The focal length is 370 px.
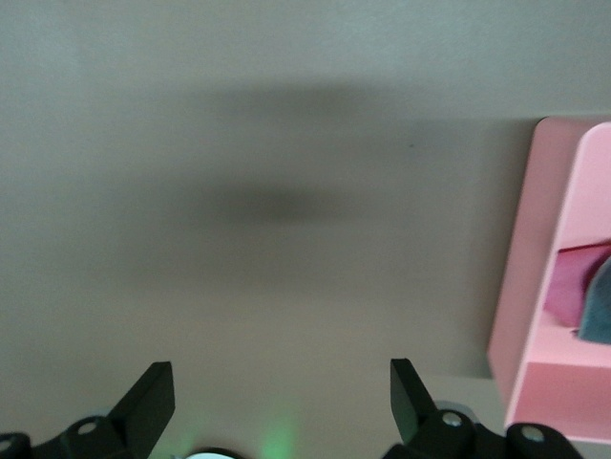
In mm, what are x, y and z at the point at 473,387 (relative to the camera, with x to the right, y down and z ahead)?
(224, 212, 497)

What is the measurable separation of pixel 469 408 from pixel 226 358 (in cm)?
35.0

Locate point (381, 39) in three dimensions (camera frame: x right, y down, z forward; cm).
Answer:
(7.0, -18.1, 34.8)

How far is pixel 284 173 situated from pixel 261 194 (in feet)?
0.125

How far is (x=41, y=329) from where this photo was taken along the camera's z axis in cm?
57.0

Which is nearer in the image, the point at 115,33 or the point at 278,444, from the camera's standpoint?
the point at 115,33

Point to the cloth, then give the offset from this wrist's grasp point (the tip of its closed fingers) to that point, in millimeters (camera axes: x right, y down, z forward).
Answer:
(578,292), offset (295, 5, 222)

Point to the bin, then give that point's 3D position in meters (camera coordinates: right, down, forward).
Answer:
(535, 287), at (0.212, 0.053, 0.342)

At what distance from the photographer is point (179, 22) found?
367 millimetres

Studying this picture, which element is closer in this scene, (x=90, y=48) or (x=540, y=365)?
(x=90, y=48)

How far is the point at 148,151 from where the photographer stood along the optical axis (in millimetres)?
427

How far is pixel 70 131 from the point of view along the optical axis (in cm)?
43.1

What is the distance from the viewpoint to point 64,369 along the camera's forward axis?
1.974 feet

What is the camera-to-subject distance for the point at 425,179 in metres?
0.394

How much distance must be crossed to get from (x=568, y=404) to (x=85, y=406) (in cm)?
72.4

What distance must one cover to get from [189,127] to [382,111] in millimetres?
210

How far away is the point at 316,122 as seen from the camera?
38.7 centimetres

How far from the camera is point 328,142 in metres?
0.393

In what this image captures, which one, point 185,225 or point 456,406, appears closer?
point 185,225
